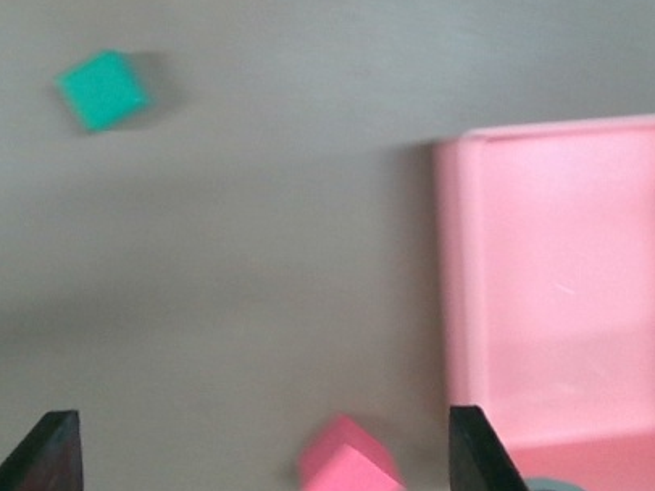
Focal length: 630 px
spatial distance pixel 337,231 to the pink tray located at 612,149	0.260 meters
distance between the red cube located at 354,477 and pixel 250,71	0.355 meters
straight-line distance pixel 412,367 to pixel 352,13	0.325 meters
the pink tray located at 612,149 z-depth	0.568 meters
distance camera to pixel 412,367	0.595 meters
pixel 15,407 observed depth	0.566 meters
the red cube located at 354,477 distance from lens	0.544 meters
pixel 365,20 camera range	0.524 meters
